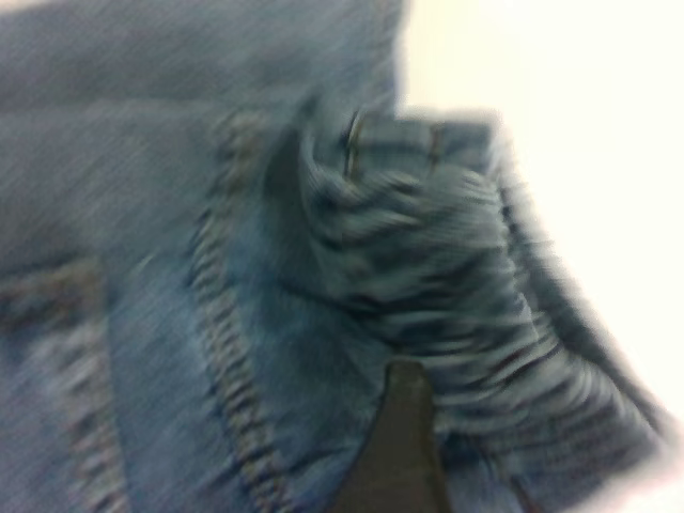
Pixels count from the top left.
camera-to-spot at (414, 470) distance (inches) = 3
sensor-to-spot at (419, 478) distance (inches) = 3
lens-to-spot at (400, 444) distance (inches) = 4
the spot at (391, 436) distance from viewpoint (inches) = 4
